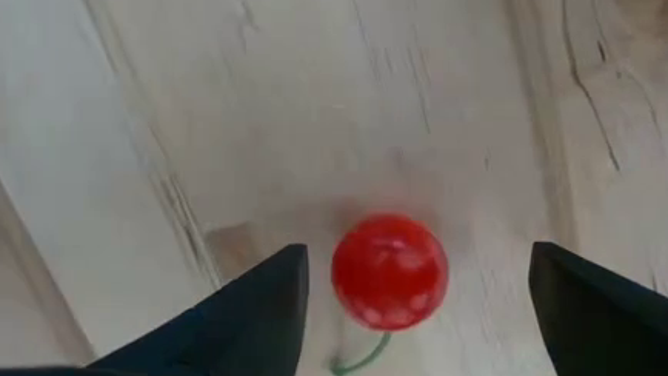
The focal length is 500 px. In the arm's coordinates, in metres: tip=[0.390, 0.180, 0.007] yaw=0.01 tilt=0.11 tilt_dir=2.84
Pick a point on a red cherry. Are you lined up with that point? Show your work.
Red cherry: at (388, 261)
Spot straight below the gripper: (427, 263)
Gap right in the image ~ -0.008 m
Gap up in the image ~ 0.003 m
Image right, in the arm's axes = (cos(yaw), sin(yaw)) = (cos(0.01), sin(0.01)) = (1.000, 0.010)
Image up, in the arm's axes = (-sin(yaw), cos(yaw)) = (-0.010, 1.000)
Move = gap right * image right + gap up * image up = -0.008 * (1.000, 0.010) + 0.003 * (-0.010, 1.000) = (-0.008, 0.003) m
New position = tip + move = (0.390, 0.180) + (-0.008, 0.003) = (0.382, 0.183) m
Distance to move = sqrt((-0.008)**2 + 0.003**2) = 0.009 m
Lined up (within 0.02 m)? 0.009 < 0.02, so yes
